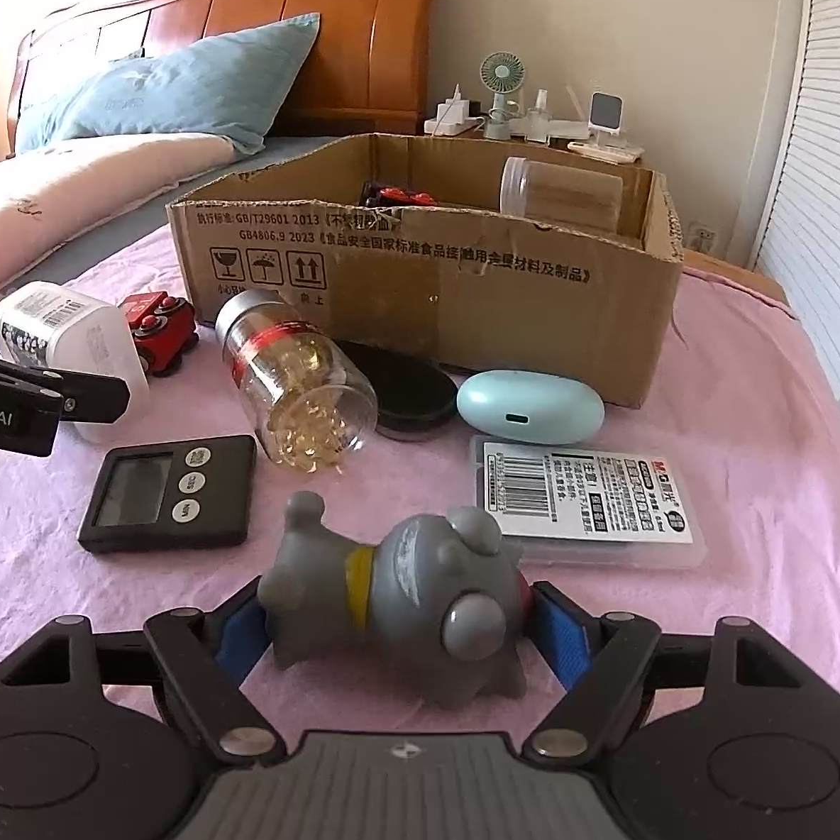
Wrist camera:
**Question:** Distance, the flat labelled pack at (587, 501) to the red toy at (161, 326)? In millimeters, please.
**Answer:** 213mm

**Question:** How long is the light blue case, as best you can tell? In millimeters, please.
**Answer:** 57mm

**Question:** Planning a pinch grasp: is the light blue case narrower than the 10mm finger gap? True or false?
**Answer:** false

**Question:** Quick check: how far is the black disc at (409, 396) from the black timer at (168, 494)? In millimeters, please.
**Answer:** 104mm

